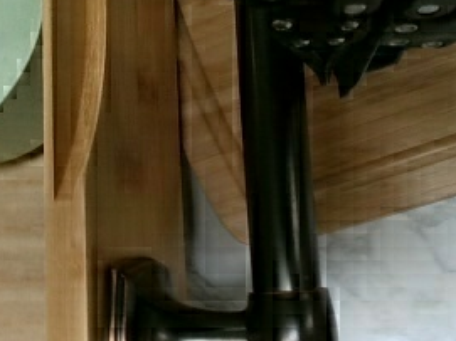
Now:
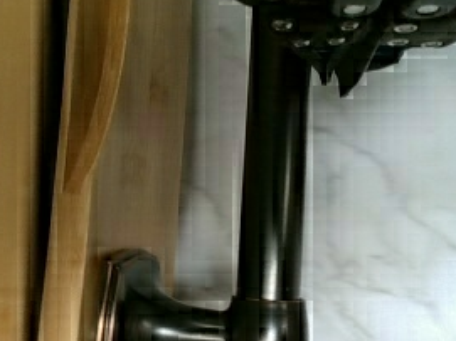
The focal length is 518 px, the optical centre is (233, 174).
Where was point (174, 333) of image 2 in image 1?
moved
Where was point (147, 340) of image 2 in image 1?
moved
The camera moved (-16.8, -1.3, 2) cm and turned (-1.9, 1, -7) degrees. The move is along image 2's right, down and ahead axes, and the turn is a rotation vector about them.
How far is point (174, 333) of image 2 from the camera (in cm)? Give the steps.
In image 1: it moved, so can't triangulate
Depth ≈ 13.7 cm
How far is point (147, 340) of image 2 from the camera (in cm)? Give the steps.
In image 1: it moved, so can't triangulate
Depth ≈ 13.6 cm
